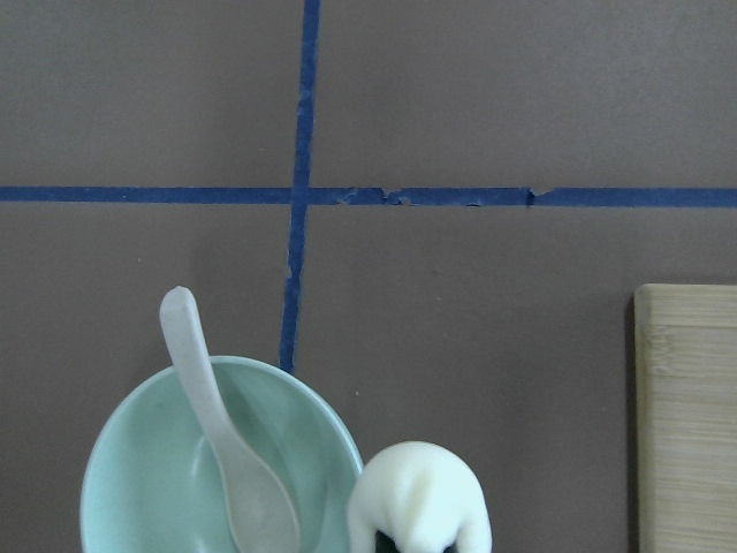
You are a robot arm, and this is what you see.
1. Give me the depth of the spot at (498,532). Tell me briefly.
From where the picture was taken, the spot at (498,532) is about 260mm away.
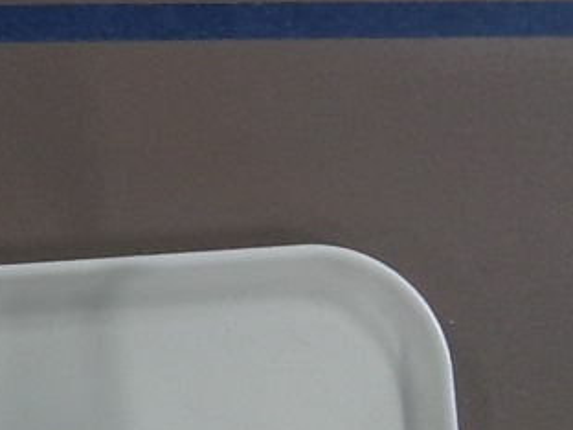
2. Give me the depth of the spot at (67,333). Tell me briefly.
From where the picture was taken, the spot at (67,333) is about 206mm away.
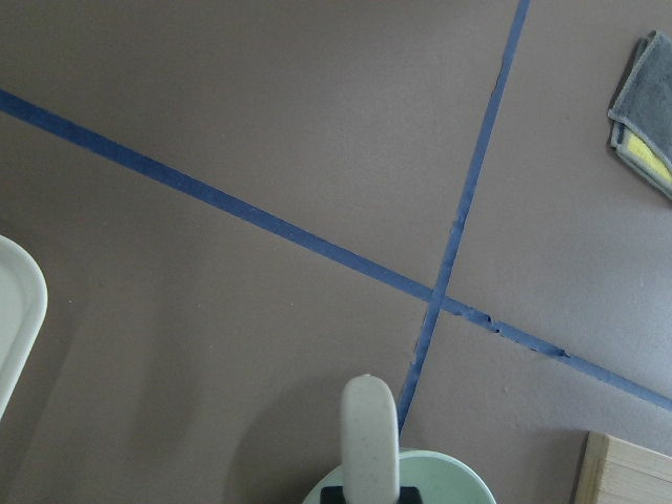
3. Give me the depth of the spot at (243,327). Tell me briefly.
From where the picture was taken, the spot at (243,327) is about 282mm away.
